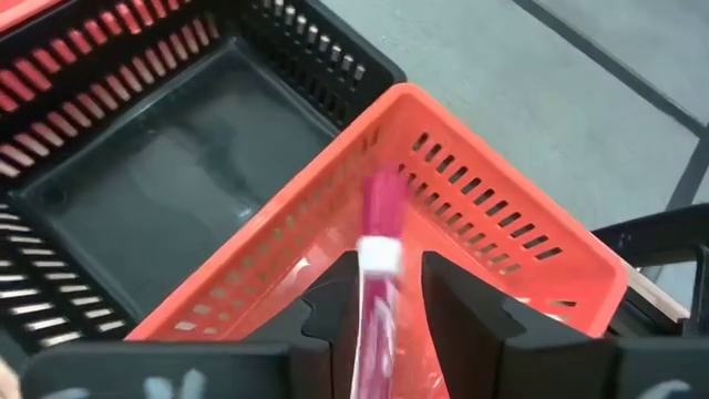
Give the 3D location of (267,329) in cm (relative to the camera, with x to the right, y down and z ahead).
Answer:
(-1.5, 2.2, 6.2)

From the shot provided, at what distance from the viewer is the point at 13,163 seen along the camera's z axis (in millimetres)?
149

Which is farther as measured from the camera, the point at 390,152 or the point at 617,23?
the point at 617,23

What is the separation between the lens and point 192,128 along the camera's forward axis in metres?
0.178

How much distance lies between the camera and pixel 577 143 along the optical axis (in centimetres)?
126.7

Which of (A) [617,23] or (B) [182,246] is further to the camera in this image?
(A) [617,23]

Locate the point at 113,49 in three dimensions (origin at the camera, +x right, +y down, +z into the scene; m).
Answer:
(-0.103, -0.065, 0.152)

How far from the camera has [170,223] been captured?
0.163 meters

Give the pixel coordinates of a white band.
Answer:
(377,249)

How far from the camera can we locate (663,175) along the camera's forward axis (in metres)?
1.297

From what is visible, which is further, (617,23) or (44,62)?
(617,23)

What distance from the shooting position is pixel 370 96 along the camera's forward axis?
0.519ft

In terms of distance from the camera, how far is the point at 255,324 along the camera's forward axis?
15.5 centimetres

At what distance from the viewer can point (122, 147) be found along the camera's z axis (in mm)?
169

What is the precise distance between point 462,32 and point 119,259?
143.0 centimetres

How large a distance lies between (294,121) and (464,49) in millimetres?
1300

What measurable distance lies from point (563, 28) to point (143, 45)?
1693 mm

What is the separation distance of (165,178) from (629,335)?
0.777 feet
